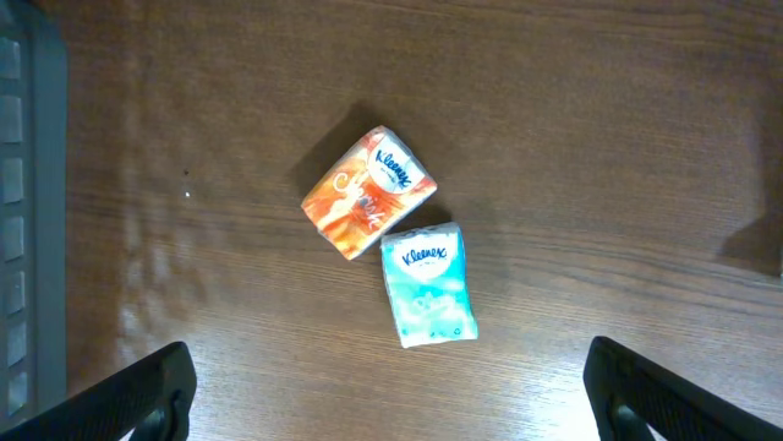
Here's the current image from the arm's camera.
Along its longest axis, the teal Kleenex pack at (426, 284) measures 8 cm.
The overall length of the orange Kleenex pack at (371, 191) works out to 8 cm.
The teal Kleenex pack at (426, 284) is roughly 5 cm across.
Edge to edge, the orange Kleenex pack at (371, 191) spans 5 cm.
